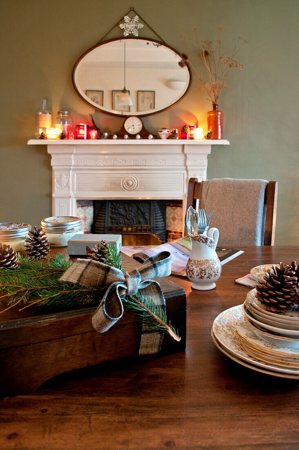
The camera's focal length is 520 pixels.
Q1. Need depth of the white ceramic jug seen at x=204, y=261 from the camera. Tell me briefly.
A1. Somewhere near 1.26 m.

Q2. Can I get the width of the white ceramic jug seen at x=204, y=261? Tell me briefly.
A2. About 0.08 m.

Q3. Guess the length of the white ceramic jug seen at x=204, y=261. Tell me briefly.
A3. 0.15 m, roughly.

